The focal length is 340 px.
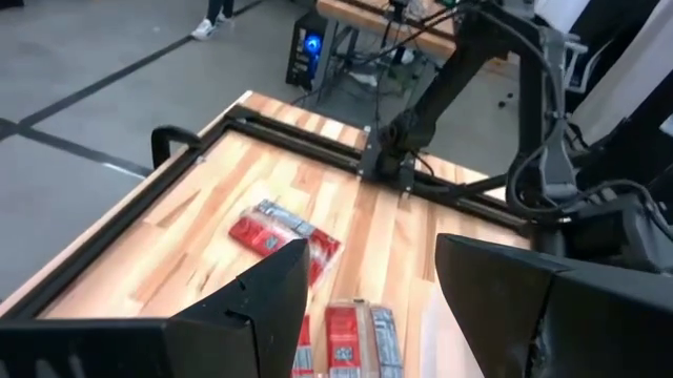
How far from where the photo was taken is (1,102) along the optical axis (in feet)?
6.271

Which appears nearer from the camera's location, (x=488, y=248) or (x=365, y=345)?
(x=488, y=248)

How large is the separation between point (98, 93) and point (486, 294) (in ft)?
9.061

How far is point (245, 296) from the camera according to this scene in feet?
0.227

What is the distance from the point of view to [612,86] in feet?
9.435

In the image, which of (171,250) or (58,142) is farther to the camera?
(58,142)

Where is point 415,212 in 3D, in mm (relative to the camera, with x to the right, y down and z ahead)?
(163, 44, 727)

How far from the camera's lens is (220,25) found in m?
3.541

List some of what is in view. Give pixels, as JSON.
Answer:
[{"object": "packets", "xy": [284, 240]}]

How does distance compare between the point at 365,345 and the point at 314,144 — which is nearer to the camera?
the point at 365,345

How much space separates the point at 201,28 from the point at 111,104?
4.963 ft

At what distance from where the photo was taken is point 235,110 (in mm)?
808

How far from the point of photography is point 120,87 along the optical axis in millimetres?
2326

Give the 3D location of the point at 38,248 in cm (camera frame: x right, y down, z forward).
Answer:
(-121.6, 22.7, 135.9)

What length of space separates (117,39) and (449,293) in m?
3.569

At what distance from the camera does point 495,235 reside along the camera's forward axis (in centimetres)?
73.1

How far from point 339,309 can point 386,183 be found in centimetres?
32.6

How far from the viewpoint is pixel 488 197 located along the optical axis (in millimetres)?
788
